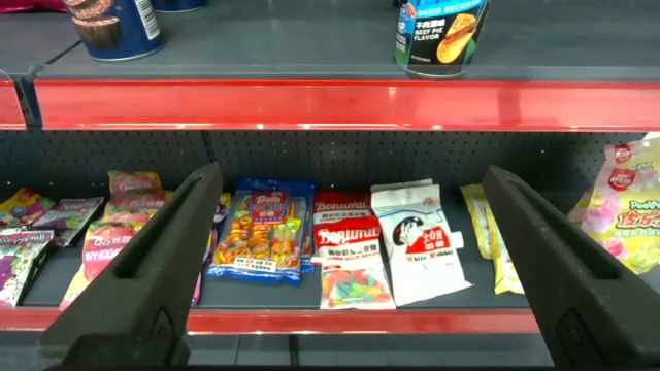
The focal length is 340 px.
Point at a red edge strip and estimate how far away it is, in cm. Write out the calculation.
Position in the image: (308, 103)
Opposite edges: (347, 81), (347, 129)
Span in pixels = 129 - 81 = 48 px
True span: about 3.8 cm
Distance from the camera = focal length * true span / span in pixels = 340 * 3.8 / 48 = 26.9 cm
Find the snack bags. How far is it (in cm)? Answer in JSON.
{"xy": [351, 257], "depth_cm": 58.6}
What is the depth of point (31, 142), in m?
0.682
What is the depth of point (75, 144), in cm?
68.2
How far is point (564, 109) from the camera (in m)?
0.266
